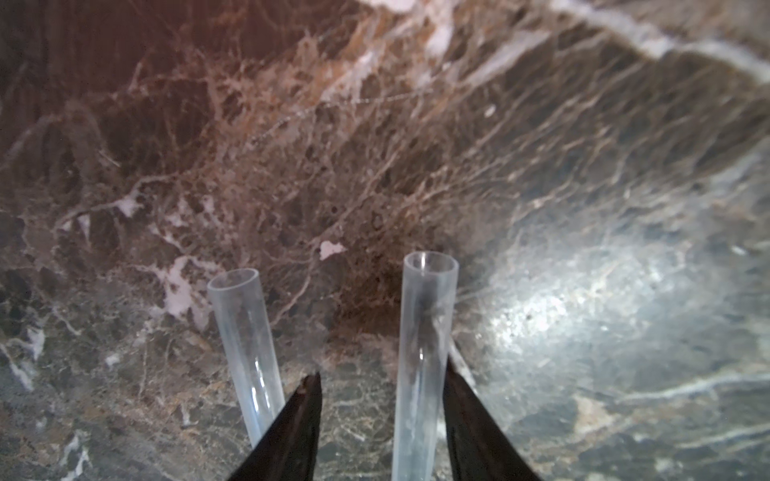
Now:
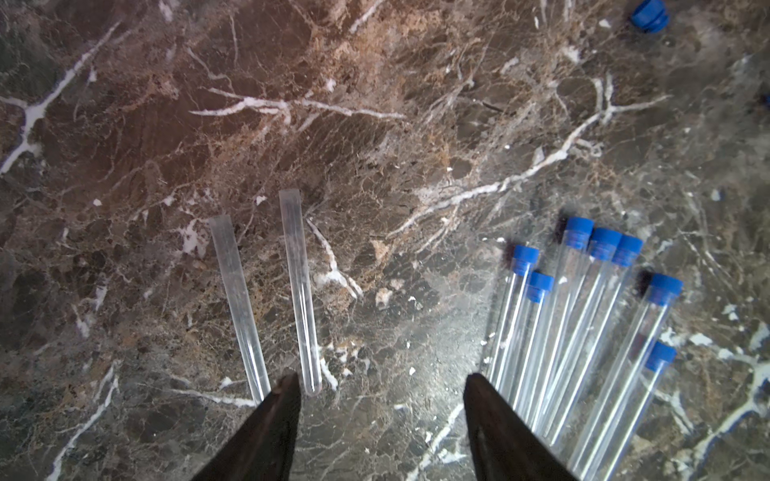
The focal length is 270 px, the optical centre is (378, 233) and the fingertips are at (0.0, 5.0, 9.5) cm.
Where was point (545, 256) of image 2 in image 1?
out of view
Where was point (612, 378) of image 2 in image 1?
out of view
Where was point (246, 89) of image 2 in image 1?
out of view
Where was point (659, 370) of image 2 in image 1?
out of view
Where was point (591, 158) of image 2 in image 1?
out of view
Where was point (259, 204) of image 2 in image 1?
[326, 259]
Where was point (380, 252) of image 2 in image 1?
[589, 423]
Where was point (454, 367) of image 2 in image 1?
out of view
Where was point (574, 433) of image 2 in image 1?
out of view
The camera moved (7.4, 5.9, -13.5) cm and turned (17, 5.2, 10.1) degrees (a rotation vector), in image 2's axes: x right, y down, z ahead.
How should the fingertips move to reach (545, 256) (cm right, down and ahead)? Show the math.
Match in image 1: out of view, so can't triangulate
Depth ≈ 20.9 cm
Right of the camera ≈ 12.9 cm
Down from the camera ≈ 1.6 cm
Offset = (right, down, depth) - fingertips = (12.9, 1.6, 20.9) - (0.0, 5.0, 9.5) = (12.9, -3.4, 11.4) cm
If I closed now, would that point be between the fingertips? no
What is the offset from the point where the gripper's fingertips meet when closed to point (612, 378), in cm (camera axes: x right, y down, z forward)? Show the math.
Match in image 1: out of view, so can't triangulate
Depth ≈ 20.7 cm
Right of the camera ≈ 18.0 cm
Down from the camera ≈ 10.5 cm
Offset = (right, down, depth) - fingertips = (18.0, 10.5, 20.7) - (0.0, 5.0, 9.5) = (18.0, 5.5, 11.2) cm
If I closed now, would that point be between the fingertips? no
